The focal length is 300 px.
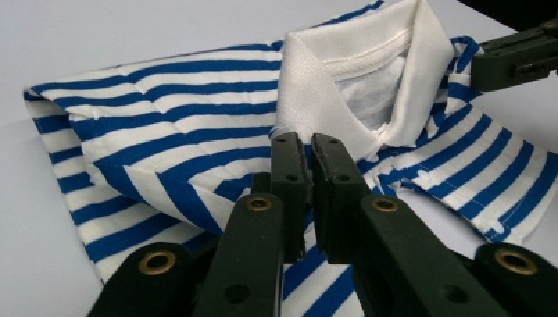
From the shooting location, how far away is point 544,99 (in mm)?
311

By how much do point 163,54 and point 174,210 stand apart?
148mm

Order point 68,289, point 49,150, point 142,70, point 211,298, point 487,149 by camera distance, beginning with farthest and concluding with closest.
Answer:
point 487,149
point 142,70
point 49,150
point 68,289
point 211,298

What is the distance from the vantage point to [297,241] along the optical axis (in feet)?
0.274

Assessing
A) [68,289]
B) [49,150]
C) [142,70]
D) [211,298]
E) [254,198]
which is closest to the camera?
[211,298]

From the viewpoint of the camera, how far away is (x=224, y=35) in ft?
0.832

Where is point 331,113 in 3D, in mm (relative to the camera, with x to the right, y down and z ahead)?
(24, -20, 136)

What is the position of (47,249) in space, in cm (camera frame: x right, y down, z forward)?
(-9.5, 3.7, 12.4)

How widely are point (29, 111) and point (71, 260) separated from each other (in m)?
0.081

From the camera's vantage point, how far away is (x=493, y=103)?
28.1 cm

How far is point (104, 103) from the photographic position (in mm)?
165

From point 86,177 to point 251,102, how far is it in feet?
0.352

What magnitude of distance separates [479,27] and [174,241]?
0.472 metres

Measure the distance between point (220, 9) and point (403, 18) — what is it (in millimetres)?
181

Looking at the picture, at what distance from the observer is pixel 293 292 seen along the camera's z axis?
0.132m

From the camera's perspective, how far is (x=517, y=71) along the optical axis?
0.170 meters

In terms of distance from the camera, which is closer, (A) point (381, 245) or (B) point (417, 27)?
(A) point (381, 245)

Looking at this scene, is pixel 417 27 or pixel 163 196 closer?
pixel 163 196

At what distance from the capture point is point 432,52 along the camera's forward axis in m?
0.171

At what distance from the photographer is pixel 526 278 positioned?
0.173 ft

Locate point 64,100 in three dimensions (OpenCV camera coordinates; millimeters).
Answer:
(-106, -29, 150)

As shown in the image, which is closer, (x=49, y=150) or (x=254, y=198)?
(x=254, y=198)

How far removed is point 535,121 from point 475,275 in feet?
0.991
